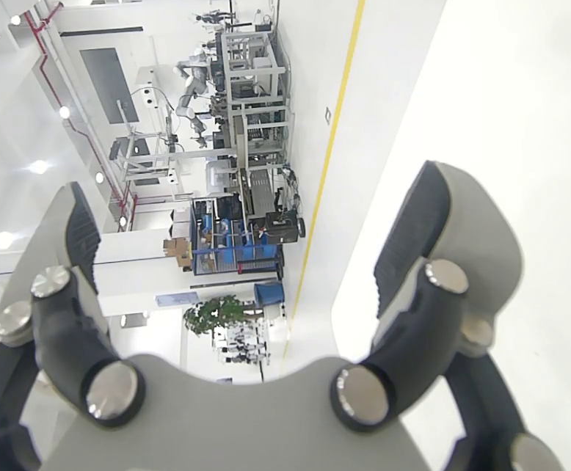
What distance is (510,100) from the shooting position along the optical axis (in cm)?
26.4

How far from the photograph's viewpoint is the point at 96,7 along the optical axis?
4.49 m

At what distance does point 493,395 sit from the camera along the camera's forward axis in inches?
3.25

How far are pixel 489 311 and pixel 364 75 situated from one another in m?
2.25

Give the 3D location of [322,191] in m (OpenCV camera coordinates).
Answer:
(0.350, -0.479, 3.330)

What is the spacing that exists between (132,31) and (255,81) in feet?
10.48

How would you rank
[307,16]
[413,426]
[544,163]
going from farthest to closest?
[307,16], [413,426], [544,163]

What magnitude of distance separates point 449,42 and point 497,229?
1.015 feet

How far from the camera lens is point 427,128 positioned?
37.2 cm

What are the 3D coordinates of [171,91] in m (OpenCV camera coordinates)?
(-2.197, -2.771, 5.622)

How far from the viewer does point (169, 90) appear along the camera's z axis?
5604 millimetres

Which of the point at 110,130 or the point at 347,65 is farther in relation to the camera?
the point at 110,130

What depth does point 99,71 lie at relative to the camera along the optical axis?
5226 mm

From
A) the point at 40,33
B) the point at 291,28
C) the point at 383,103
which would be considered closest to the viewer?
the point at 383,103

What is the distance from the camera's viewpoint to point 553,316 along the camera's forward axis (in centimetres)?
28.4

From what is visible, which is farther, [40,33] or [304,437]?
[40,33]

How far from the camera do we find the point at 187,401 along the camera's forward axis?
2.41 inches

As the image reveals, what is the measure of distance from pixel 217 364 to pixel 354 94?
6.46 m

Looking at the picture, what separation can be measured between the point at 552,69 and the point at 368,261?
1.385 ft

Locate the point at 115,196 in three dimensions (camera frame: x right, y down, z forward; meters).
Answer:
(-3.495, -0.807, 6.274)

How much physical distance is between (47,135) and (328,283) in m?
4.95

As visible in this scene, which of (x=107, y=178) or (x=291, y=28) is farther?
(x=107, y=178)

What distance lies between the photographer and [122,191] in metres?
6.21
